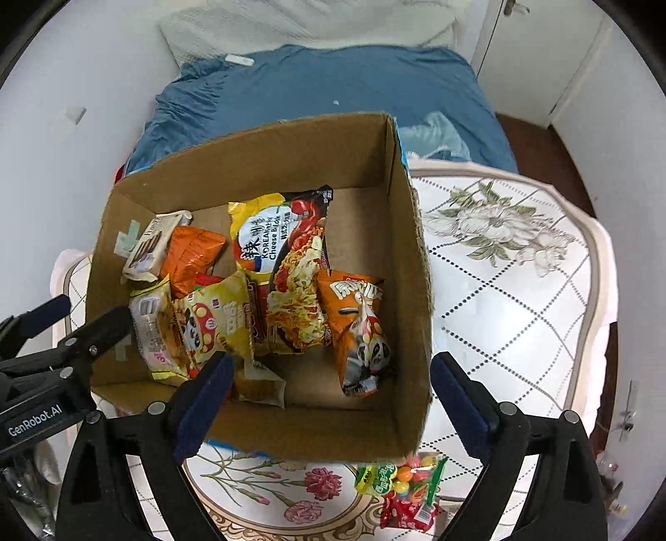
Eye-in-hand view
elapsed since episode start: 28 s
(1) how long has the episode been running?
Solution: 28 s
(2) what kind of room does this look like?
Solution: It looks like a bedroom, with a bed against the far wall.
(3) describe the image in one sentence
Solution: Two black gripper arms reach in from the bottom of the frame near an open cardboard box of snack packets, with a bed behind it.
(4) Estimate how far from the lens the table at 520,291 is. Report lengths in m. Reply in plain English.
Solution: The table at 520,291 sits about 0.183 m away.
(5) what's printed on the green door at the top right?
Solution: The door is white, not green.
